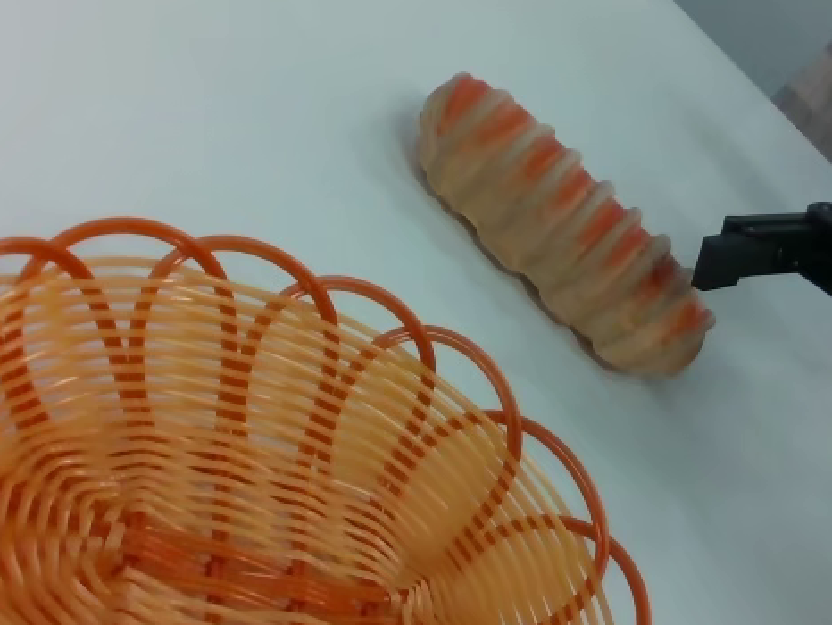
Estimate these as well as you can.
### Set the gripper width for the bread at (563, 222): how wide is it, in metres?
Approximately 0.045 m.

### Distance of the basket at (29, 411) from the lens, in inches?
Around 8.8 in.

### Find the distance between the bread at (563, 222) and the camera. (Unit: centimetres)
Its depth is about 38.3 cm.

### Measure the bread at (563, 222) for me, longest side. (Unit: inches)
Probably 5.3 in.

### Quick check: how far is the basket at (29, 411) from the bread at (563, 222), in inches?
Approximately 8.7 in.

